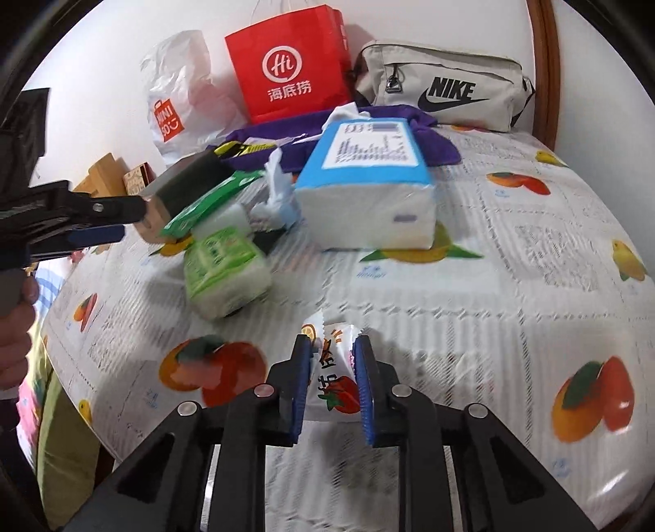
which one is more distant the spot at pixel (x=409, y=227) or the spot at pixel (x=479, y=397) I'd go with the spot at pixel (x=409, y=227).
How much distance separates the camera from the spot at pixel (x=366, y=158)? Around 15.8 centimetres.
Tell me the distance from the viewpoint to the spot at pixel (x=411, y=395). It's roughly 7.3 centimetres from the lens.
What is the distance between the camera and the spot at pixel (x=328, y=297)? The depth is 15.7 centimetres.
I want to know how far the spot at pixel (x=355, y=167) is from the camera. 15.2 centimetres from the camera.
